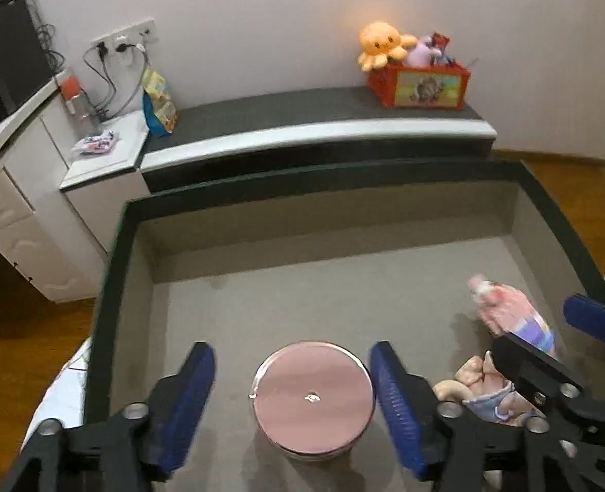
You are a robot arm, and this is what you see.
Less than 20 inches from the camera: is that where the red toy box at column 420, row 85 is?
no

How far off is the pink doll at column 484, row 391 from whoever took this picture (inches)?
5 inches

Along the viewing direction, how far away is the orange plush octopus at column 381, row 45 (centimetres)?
82 centimetres

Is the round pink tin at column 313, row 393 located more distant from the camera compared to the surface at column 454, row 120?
no

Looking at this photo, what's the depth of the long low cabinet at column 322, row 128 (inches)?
34 inches

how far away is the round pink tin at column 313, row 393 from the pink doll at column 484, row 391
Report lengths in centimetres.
8 centimetres

